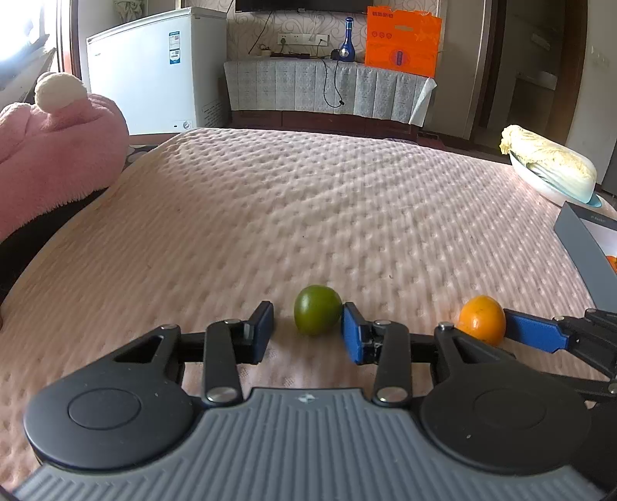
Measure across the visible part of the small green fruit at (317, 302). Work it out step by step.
True size ≈ 2.8 cm
Edge pixels: (317, 285), (317, 334)
Size in pixels = 334 - 285 = 49 px
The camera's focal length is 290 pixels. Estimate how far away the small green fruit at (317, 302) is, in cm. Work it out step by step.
Depth = focal length * true size / size in pixels = 290 * 2.8 / 49 = 16.6 cm
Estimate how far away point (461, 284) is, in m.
0.201
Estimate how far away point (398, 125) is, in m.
1.572
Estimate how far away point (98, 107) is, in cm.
23.1
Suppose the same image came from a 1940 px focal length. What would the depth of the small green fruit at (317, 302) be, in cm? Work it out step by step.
Depth = focal length * true size / size in pixels = 1940 * 2.8 / 49 = 110.9 cm
